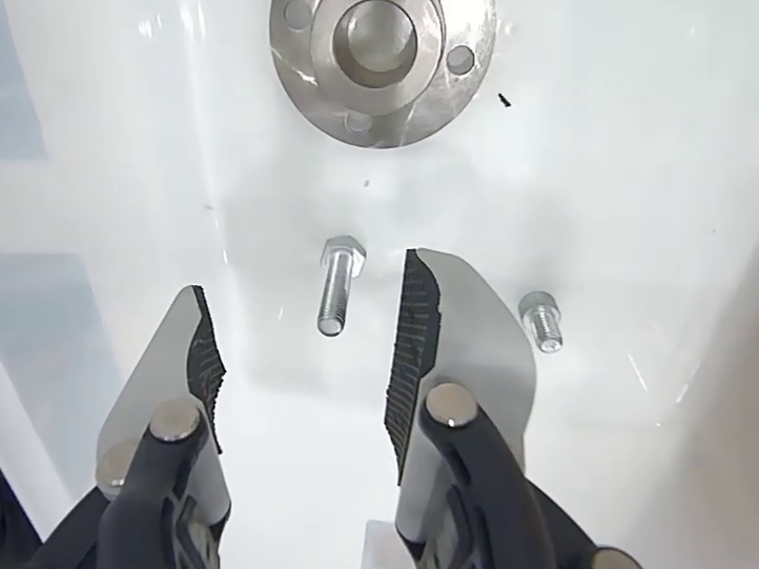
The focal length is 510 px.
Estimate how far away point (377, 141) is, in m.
0.137
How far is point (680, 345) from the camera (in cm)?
17.2
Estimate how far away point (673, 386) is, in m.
0.181
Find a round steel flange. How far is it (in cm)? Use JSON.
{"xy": [377, 23], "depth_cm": 11.1}
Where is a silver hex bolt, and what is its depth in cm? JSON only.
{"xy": [339, 284], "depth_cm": 16.0}
